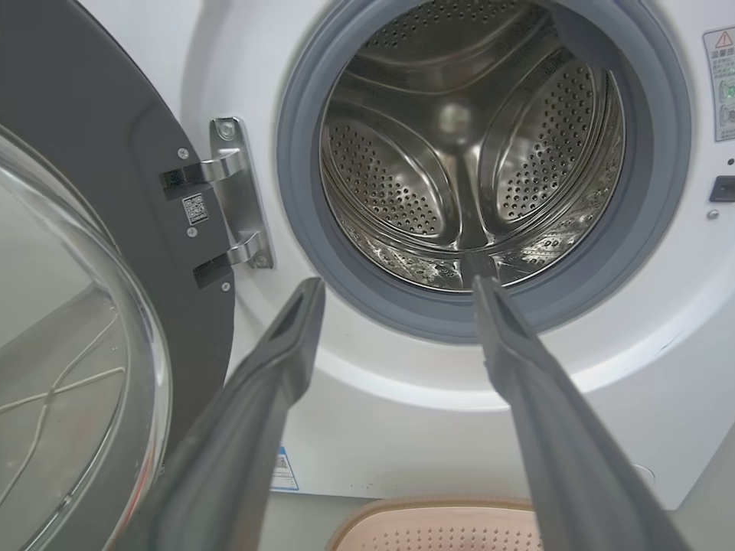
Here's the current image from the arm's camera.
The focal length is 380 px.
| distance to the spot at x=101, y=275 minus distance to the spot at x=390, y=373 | -25 cm |
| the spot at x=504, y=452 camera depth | 45 cm |
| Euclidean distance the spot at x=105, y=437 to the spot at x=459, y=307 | 33 cm |
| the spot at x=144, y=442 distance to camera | 23 cm |
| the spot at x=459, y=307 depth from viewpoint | 43 cm |
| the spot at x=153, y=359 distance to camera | 21 cm |
